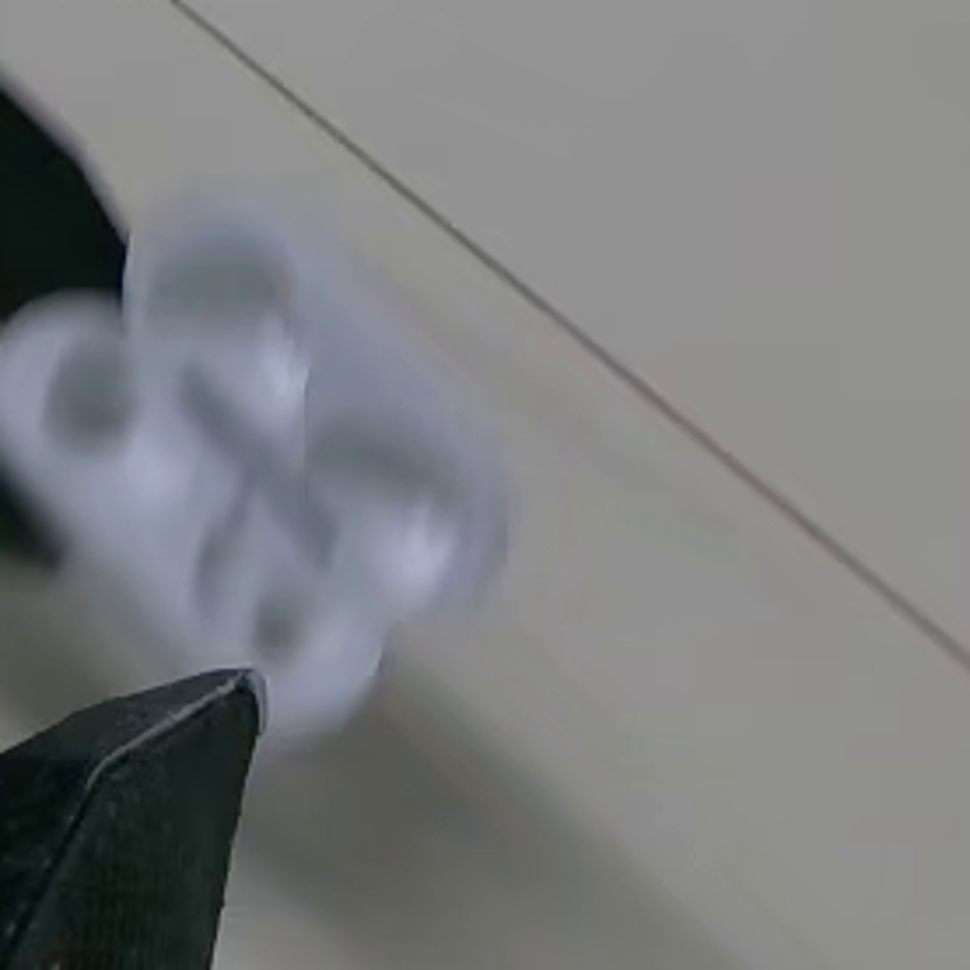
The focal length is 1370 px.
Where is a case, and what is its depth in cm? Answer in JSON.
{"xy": [257, 481], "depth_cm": 15.0}
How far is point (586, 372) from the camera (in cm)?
33.4
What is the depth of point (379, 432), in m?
0.149
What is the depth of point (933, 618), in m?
0.301
